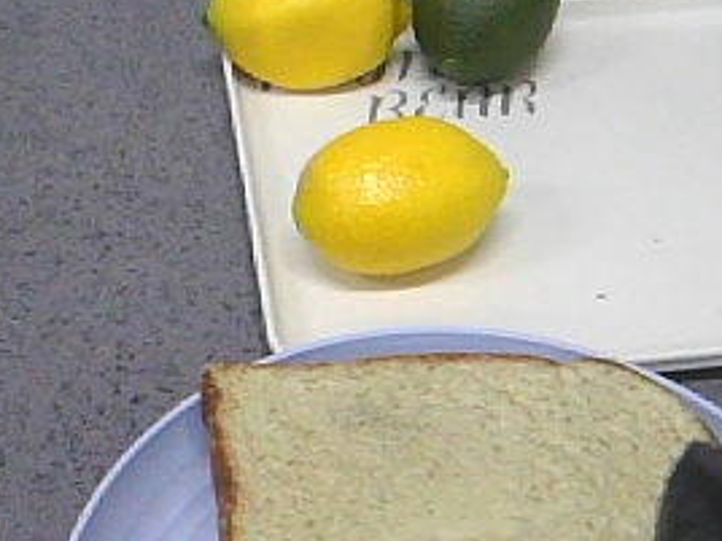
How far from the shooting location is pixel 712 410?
1.349 ft

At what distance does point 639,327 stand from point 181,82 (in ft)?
0.85

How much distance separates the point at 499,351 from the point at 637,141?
187mm

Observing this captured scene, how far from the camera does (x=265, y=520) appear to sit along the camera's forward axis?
1.097 feet

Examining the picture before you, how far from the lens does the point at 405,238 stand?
48.2 centimetres

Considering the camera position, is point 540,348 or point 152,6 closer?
point 540,348

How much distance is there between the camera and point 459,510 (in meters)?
0.34

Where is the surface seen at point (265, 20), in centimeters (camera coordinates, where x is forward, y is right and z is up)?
(58.9, -4.3, 11.1)

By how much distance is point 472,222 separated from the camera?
49.1cm

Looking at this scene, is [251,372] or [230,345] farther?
[230,345]

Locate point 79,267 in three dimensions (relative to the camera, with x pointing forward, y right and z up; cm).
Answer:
(51.7, -11.1, 0.1)

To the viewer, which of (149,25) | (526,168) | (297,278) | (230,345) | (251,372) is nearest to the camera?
(251,372)

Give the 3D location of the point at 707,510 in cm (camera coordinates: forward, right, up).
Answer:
(10.3, 2.7, -1.9)

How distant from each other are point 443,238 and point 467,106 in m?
0.14

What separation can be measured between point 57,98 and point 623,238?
0.884 feet

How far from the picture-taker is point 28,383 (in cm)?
46.3

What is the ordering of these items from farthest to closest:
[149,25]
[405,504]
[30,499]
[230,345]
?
[149,25], [230,345], [30,499], [405,504]

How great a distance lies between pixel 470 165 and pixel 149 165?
158 millimetres

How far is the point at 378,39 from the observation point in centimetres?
60.4

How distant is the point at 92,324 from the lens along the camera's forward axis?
490mm

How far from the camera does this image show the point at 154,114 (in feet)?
1.99

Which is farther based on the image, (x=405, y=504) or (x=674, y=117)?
(x=674, y=117)

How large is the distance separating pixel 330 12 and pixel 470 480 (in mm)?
291
